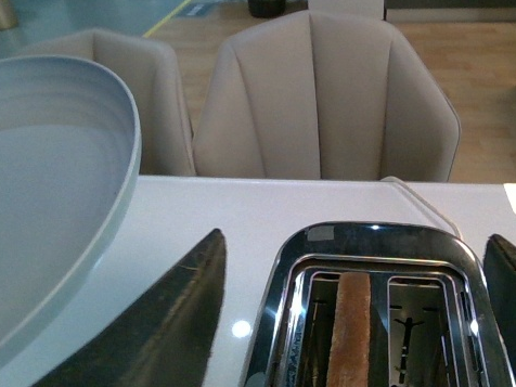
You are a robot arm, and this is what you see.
The bread sits 4.9 inches from the gripper's fingertips.
The plate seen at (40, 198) sits 7.2 inches from the gripper's fingertips.
The chrome toaster sits 8.5 inches from the gripper's fingertips.
